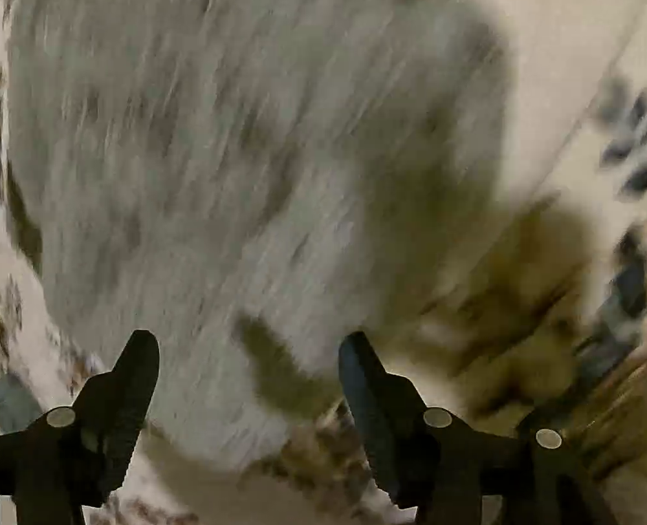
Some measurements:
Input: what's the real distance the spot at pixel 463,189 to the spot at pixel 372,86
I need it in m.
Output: 0.065 meters
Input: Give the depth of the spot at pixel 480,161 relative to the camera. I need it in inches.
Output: 6.7 inches
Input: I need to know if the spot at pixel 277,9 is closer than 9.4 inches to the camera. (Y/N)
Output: Y
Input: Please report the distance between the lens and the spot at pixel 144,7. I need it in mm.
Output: 210 millimeters
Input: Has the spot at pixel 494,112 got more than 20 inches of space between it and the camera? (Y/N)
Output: N
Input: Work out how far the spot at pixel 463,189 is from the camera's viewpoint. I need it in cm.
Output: 17.9 centimeters
